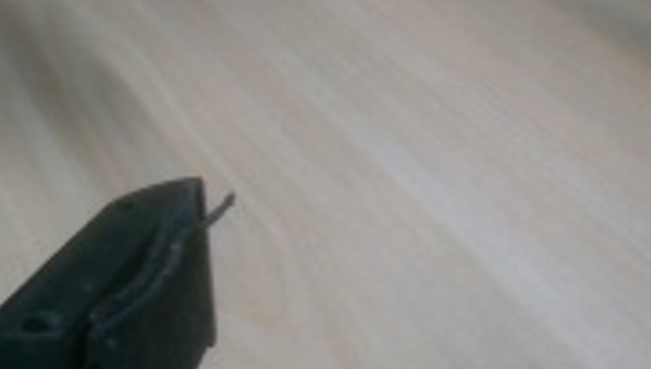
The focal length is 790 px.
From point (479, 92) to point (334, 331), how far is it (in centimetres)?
8.3

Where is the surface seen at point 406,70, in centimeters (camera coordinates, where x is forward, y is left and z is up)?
(23.9, -2.5, 3.5)

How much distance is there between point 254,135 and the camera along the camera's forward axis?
0.238 meters

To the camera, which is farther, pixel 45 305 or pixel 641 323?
pixel 641 323

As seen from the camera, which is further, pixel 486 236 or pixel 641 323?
pixel 486 236

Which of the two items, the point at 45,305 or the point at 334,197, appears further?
the point at 334,197

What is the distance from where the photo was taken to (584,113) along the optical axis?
0.696ft

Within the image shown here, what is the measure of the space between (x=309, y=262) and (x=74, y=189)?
8.1 cm

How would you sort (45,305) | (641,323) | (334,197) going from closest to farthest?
(45,305) → (641,323) → (334,197)

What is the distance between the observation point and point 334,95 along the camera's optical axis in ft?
0.787

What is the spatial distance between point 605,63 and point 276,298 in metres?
0.115

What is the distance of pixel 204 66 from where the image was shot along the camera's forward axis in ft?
0.861

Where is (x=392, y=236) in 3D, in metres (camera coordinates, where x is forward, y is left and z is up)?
(0.204, -0.018, -0.014)

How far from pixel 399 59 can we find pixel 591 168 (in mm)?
71

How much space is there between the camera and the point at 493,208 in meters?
0.201

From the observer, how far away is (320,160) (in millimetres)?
226

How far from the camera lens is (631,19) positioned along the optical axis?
229 millimetres

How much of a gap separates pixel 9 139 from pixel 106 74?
0.121ft

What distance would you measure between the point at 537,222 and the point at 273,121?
0.087m

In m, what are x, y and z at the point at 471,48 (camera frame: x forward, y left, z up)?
(0.238, -0.045, 0.042)

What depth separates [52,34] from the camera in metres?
0.293

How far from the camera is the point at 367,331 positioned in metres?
0.190

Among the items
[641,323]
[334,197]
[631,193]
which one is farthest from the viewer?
[334,197]
